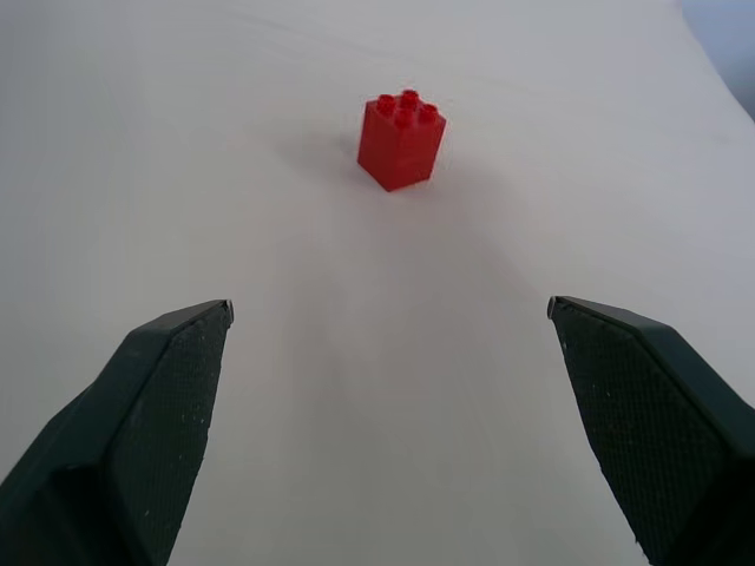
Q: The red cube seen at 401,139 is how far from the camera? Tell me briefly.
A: Around 23.3 cm.
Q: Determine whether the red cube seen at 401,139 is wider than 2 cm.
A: yes
